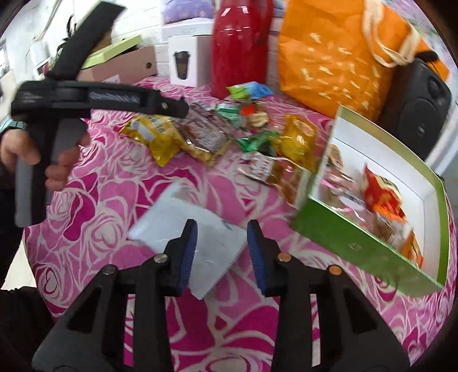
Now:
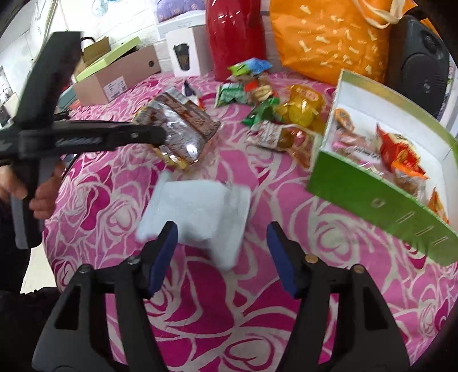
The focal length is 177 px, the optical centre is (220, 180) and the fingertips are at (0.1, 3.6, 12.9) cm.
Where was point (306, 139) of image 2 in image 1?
[294, 174]
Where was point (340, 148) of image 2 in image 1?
[326, 187]
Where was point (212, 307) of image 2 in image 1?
[194, 329]
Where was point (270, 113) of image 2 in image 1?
[264, 146]
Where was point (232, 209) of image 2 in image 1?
[221, 238]
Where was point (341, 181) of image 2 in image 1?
[323, 224]
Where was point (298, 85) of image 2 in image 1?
[294, 114]
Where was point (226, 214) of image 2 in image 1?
[216, 242]
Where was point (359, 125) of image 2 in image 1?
[348, 163]
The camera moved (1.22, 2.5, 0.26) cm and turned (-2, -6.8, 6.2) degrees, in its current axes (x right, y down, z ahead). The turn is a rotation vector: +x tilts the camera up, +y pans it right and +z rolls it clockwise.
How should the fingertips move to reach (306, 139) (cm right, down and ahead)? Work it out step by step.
In image 1: (294, 174)
Lens distortion: too large to triangulate
Estimated depth ≈ 20.9 cm
Right of the camera ≈ 11.3 cm
Down from the camera ≈ -5.4 cm
From the fingertips = (right, down, depth) - fingertips = (11.3, -5.4, 20.9) - (0.1, 3.6, 12.9) = (11.2, -9.0, 8.0) cm
Would the fingertips close on that exact spot? no
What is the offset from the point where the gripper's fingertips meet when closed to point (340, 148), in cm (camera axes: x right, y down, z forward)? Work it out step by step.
In image 1: (326, 187)
Lens distortion: too large to triangulate
Estimated depth ≈ 17.7 cm
Right of the camera ≈ 14.6 cm
Down from the camera ≈ -3.9 cm
From the fingertips = (right, down, depth) - fingertips = (14.6, -3.9, 17.7) - (0.1, 3.6, 12.9) = (14.5, -7.5, 4.8) cm
Would the fingertips close on that exact spot? no
